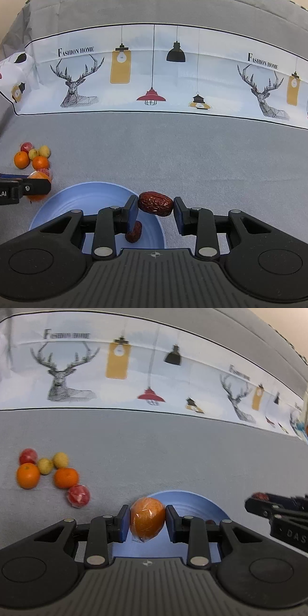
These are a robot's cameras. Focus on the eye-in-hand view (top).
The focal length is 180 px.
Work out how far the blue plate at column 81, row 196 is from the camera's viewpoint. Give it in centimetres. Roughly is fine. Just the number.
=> 26
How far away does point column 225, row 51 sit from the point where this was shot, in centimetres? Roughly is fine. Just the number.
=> 45
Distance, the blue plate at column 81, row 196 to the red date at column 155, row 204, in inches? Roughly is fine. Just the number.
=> 7
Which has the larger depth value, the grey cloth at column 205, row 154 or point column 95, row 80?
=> point column 95, row 80
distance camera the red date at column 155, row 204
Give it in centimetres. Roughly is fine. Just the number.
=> 14
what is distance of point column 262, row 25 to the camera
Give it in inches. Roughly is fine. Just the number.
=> 15
